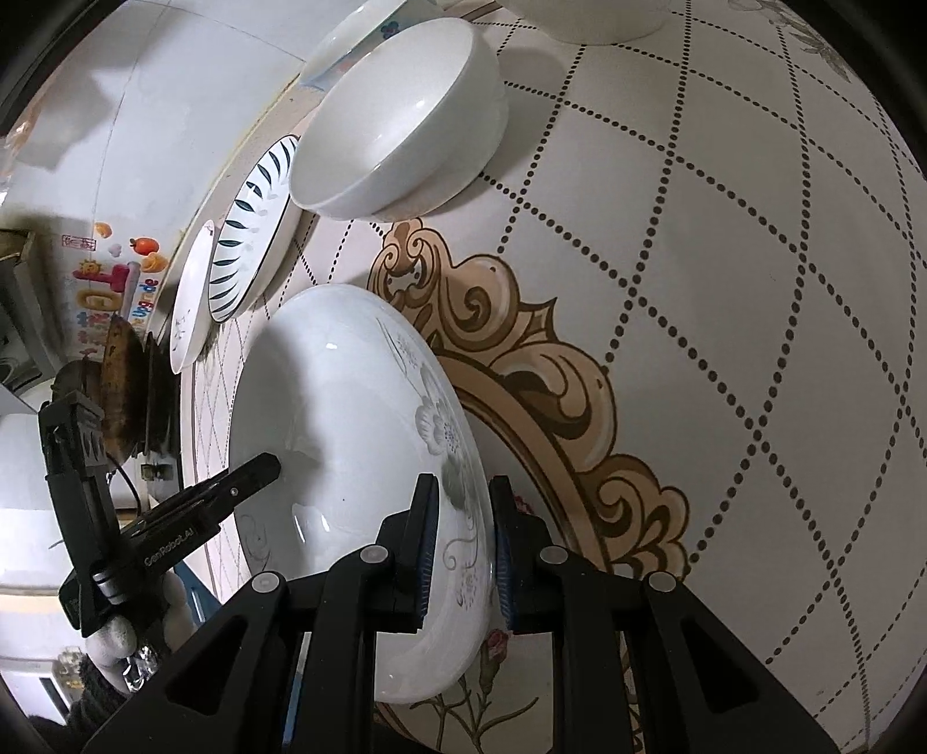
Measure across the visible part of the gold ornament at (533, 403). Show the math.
Physical size ~ 4.5 cm
Opposite edges: (494, 433), (593, 357)
Size in the image = sqrt((593 - 494)**2 + (433 - 357)**2) = 125 px
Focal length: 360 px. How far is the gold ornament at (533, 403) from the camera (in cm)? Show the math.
Distance from the camera = focal length * physical size / size in the image = 360 * 4.5 / 125 = 13.0 cm
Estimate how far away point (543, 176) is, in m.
0.126
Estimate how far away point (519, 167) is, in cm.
13.2
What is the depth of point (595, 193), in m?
0.113
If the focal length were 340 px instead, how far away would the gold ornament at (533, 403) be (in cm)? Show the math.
Distance from the camera = focal length * physical size / size in the image = 340 * 4.5 / 125 = 12.2 cm
